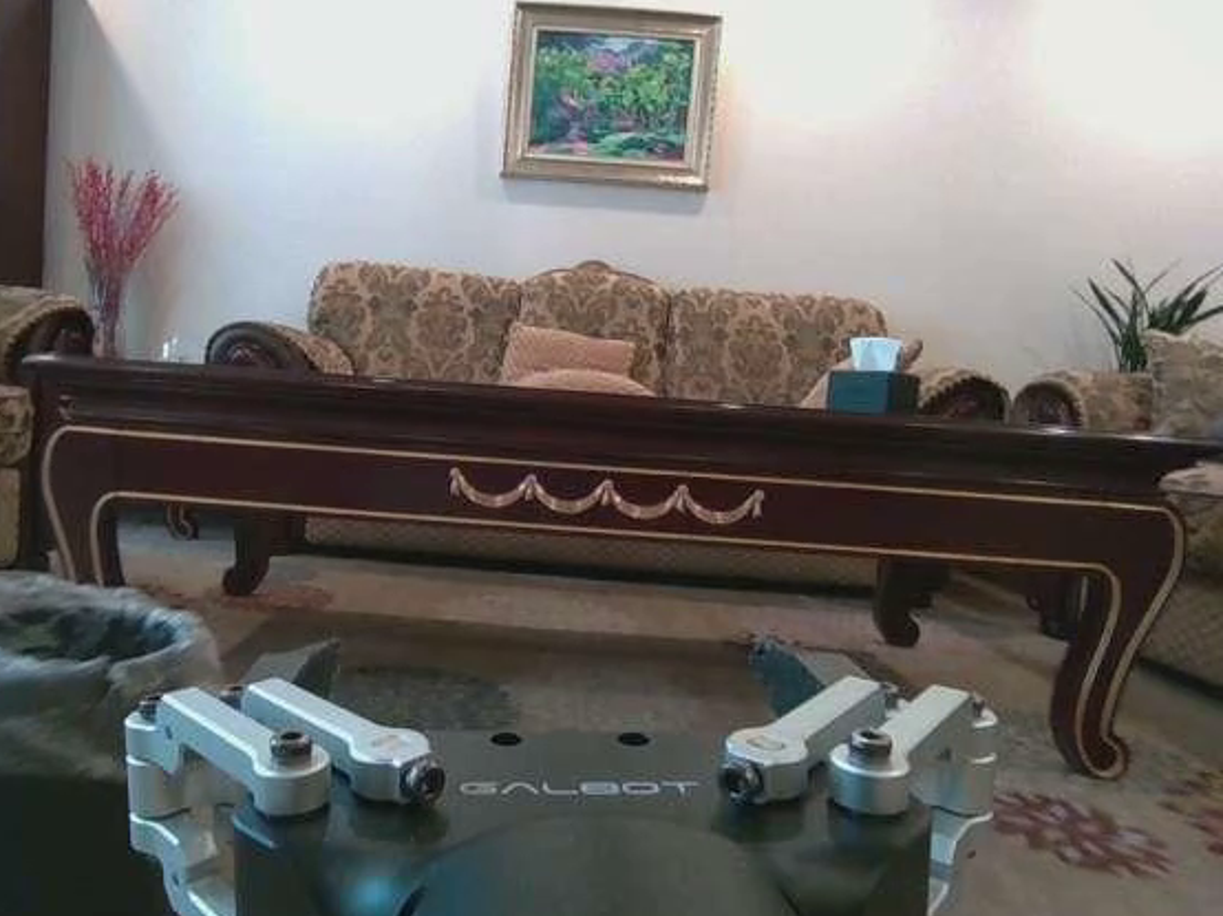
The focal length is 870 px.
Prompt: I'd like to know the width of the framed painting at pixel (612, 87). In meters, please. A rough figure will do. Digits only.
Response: 0.8

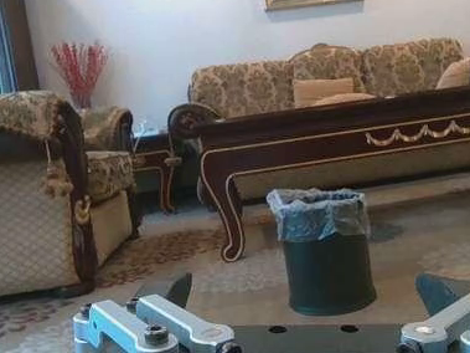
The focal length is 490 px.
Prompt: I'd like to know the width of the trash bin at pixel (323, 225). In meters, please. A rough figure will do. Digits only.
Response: 0.2

